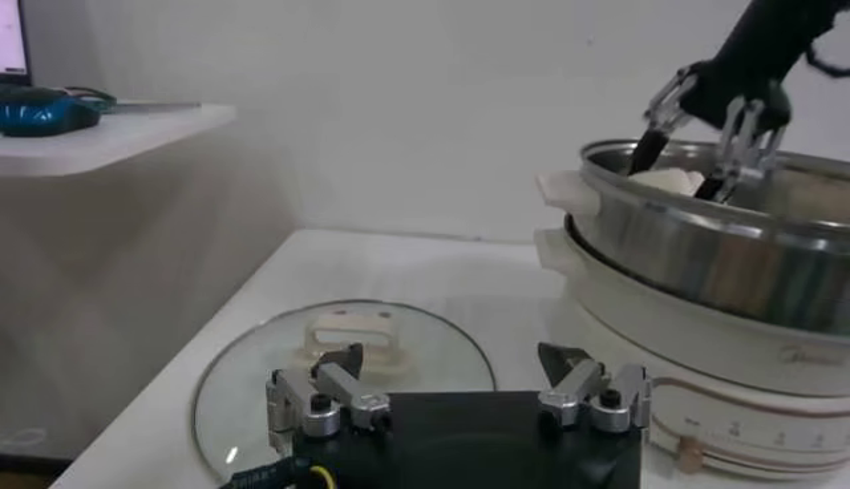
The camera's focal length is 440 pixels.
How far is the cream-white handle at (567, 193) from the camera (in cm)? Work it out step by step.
True size ≈ 4.6 cm
Edges: (541, 193), (596, 193)
Size in pixels = 596 - 541 = 55 px
Depth = focal length * true size / size in pixels = 440 * 4.6 / 55 = 36.8 cm
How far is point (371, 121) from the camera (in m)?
0.695
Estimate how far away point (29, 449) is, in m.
1.073
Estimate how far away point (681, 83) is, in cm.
36.8
